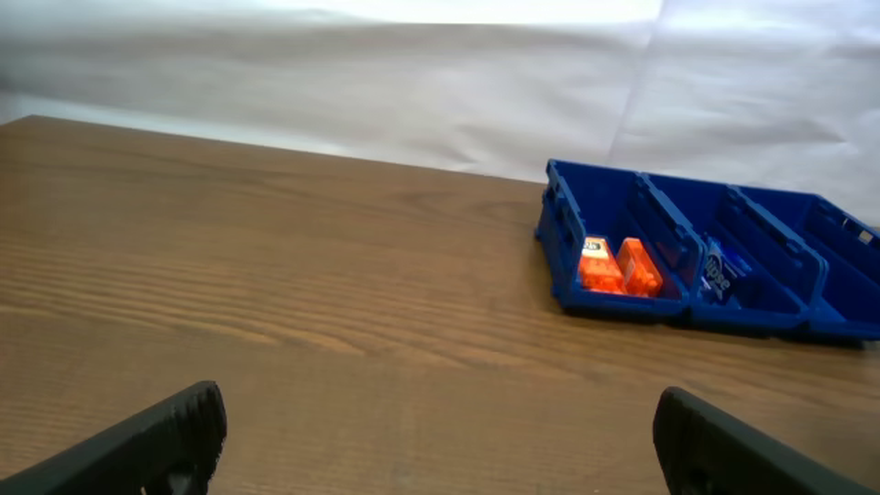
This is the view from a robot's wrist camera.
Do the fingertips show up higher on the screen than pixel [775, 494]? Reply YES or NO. YES
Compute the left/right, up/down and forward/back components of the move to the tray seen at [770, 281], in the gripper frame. right 28.0 centimetres / down 12.4 centimetres / forward 28.1 centimetres
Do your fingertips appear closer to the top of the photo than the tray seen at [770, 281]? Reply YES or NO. NO
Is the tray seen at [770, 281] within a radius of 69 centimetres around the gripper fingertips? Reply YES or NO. YES
